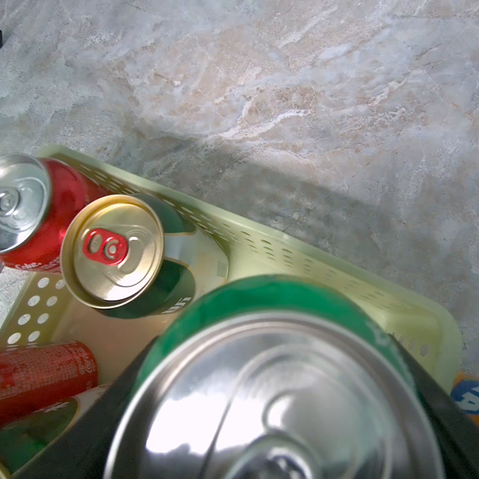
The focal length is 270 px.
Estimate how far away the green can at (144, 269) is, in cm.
13.4
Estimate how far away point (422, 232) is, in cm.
23.4
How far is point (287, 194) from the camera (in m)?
0.257
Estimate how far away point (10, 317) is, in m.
0.209
